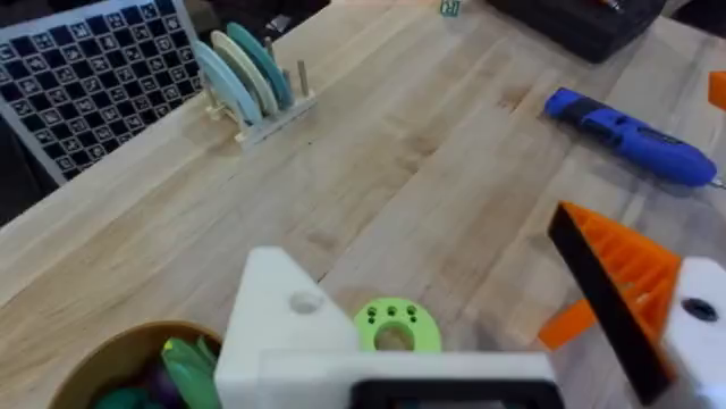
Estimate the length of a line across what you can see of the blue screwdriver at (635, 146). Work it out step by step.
Physical span: about 5.4 cm
Edges: (629, 159), (646, 123)
Apparent span = sqrt((646 - 629)^2 + (159 - 123)^2) = 40 px
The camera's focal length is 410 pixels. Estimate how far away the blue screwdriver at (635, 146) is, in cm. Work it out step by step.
Distance = focal length * physical span / apparent span = 410 * 5.4 / 40 = 55.4 cm
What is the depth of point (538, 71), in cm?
67.3
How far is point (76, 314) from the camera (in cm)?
41.7
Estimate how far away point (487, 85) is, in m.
0.646
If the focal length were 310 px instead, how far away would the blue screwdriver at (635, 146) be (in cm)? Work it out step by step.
Distance = focal length * physical span / apparent span = 310 * 5.4 / 40 = 41.9 cm
